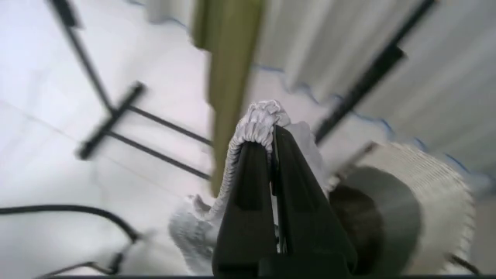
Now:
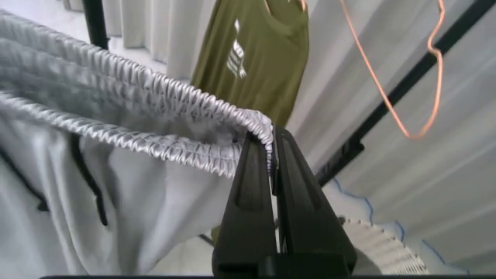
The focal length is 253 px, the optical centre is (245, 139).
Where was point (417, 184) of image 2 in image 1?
[443, 95]
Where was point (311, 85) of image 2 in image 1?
[316, 0]
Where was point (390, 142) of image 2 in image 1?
[413, 53]
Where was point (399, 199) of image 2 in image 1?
[422, 115]
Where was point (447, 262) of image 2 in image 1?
[471, 170]
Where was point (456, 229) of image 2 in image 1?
[484, 137]
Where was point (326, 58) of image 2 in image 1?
out of view
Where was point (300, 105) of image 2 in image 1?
[305, 27]
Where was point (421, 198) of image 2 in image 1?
[446, 110]
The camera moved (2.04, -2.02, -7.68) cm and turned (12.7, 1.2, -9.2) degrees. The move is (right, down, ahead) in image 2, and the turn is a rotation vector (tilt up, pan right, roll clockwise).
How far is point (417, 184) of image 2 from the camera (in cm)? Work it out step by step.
In image 1: (443, 95)
Lens distortion: small
With the camera's turn undone = (443, 95) rotated by (-12.7, -1.2, 9.2) degrees = (435, 183)
Shift in x = 435 - 417 = 18 px
Pixels from centre = 435 - 245 = 190 px
Depth = (focal length * move right - pixels from centre * move ahead) / shift = (253 * 2.04 - 190 * (-7.68)) / 18 = (516.12 - (-1459.2)) / 18 = 1975.32 / 18 = 109.7 cm
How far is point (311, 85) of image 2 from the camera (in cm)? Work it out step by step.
In image 1: (316, 0)
Lens distortion: small
With the camera's turn undone = (316, 0) rotated by (-12.7, -1.2, 9.2) degrees = (320, 78)
Shift in x = 320 - 311 = 9 px, too small to triangulate
Depth: about 112.5 cm
